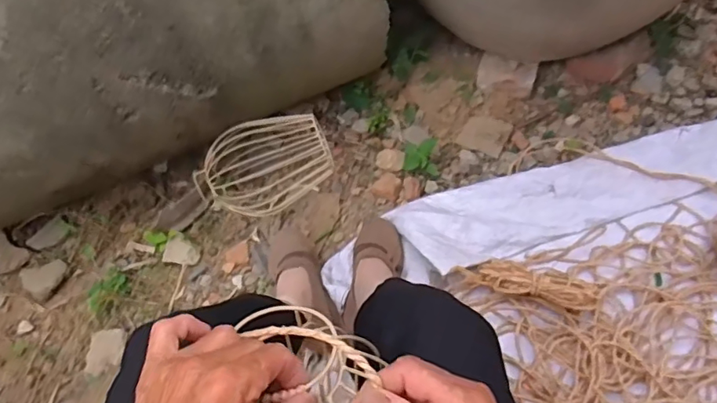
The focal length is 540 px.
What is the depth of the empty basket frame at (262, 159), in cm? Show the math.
Opposite edges: (193, 172), (333, 171)
True size ≈ 27.5 cm
Size in pixels = sqrt((333 - 193)^2 + (172 - 171)^2) = 140 px
Distance = focal length * true size / size in pixels = 540 * 27.5 / 140 = 106.1 cm
